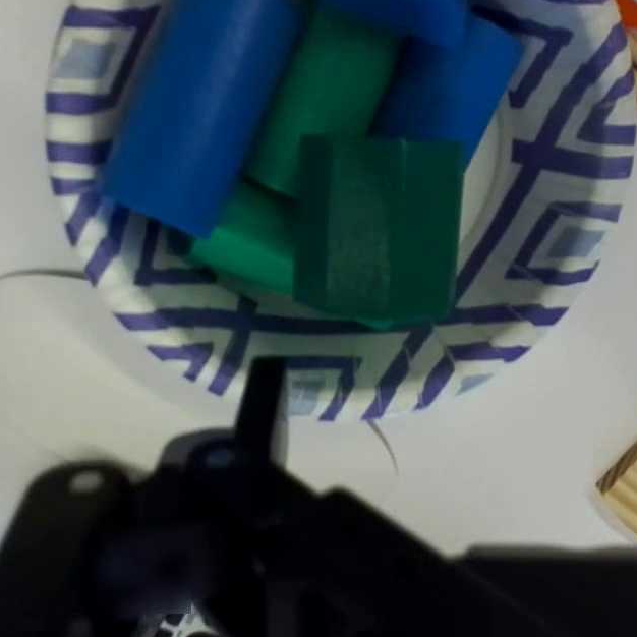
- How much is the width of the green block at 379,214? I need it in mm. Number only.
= 39
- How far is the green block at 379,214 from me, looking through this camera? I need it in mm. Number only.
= 175
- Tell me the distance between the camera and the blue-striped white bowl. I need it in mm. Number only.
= 215
